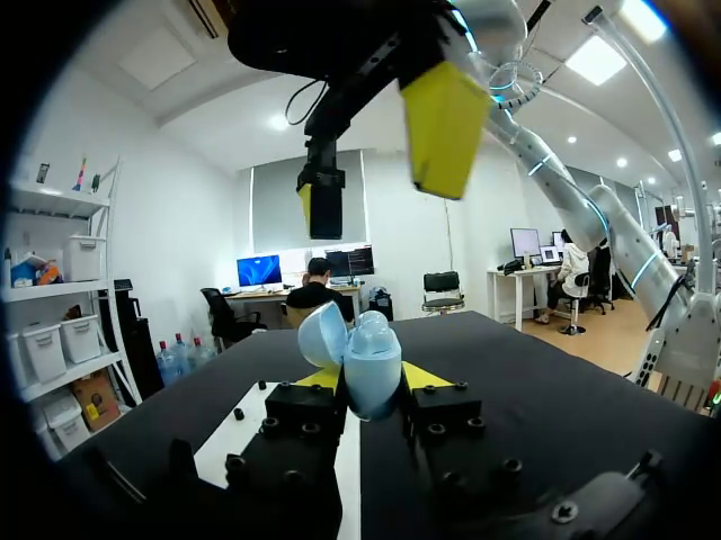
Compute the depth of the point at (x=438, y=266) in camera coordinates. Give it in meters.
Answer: 2.754
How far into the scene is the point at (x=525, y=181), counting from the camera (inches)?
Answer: 103.0
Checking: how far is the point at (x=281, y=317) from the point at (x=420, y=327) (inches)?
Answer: 92.8
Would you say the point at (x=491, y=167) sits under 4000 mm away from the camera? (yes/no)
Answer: yes
